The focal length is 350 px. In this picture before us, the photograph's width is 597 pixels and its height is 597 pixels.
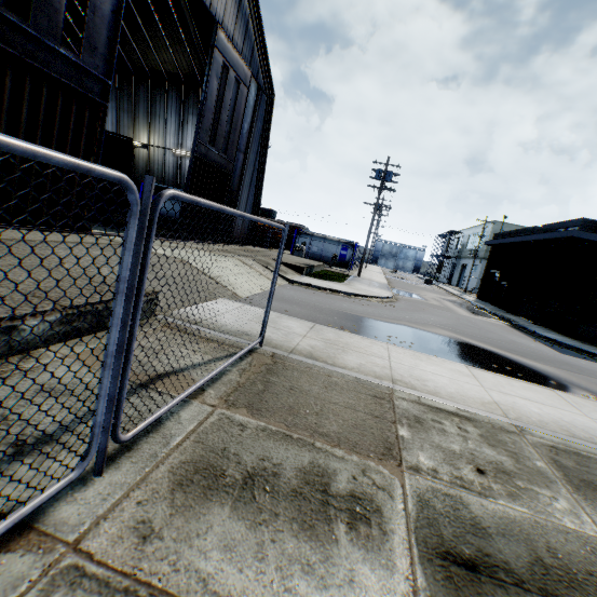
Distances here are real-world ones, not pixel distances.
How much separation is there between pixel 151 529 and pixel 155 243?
13216mm

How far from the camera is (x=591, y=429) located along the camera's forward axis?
5.97 m

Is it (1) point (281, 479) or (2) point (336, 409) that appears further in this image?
(2) point (336, 409)

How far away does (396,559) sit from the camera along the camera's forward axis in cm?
254

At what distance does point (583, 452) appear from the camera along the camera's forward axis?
16.3ft

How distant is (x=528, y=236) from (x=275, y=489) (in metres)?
27.9

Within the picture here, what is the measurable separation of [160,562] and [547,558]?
2.96 m

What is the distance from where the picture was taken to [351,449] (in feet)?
12.3

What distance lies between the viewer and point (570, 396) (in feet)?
25.1

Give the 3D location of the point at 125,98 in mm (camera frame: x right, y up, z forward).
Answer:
(-13667, 15864, 26748)

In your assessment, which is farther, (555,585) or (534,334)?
(534,334)

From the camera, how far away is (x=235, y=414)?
391 centimetres

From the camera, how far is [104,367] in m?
2.40

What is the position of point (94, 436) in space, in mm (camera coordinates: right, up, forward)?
(-1421, -956, 2486)

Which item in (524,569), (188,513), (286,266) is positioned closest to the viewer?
(188,513)

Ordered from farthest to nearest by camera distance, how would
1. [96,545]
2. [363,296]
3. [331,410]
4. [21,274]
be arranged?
[363,296] → [21,274] → [331,410] → [96,545]

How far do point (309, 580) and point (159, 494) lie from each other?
3.90 feet

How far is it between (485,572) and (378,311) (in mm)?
12141

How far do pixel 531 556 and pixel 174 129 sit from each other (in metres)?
30.6

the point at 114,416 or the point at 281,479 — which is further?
the point at 281,479

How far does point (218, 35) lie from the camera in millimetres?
16023

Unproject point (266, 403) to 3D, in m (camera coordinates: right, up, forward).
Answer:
(-0.39, -1.27, 4.30)

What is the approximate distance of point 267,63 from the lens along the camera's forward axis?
2162cm
